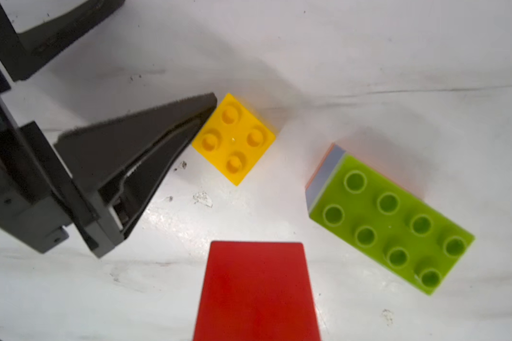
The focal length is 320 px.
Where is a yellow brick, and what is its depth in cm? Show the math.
Pixel: (234, 138)
Endpoints: (208, 119), (258, 160)
Span in pixels = √((258 - 208)² + (160 - 119)²) = 65 px
Real span ≈ 3.0 cm
Distance from the camera = focal length · real span / span in pixels = 320 · 3.0 / 65 = 14.8 cm
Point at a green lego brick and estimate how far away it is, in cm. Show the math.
Pixel: (384, 222)
Endpoints: (324, 182), (453, 266)
Span in pixels = √((453 - 324)² + (266 - 182)²) = 154 px
Real span ≈ 6.5 cm
Distance from the camera = focal length · real span / span in pixels = 320 · 6.5 / 154 = 13.5 cm
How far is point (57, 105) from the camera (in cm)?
21.0
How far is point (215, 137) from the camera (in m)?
0.158
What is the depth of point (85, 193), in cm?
11.6
